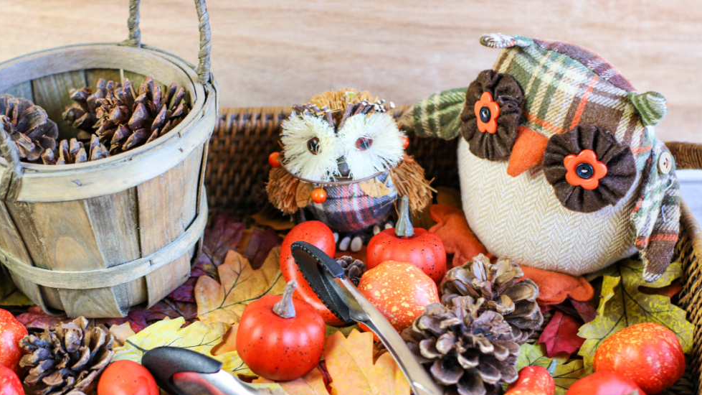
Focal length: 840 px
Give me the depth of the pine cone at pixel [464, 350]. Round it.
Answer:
49 cm
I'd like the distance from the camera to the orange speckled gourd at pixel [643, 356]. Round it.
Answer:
49 cm
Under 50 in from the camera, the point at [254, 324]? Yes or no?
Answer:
Yes
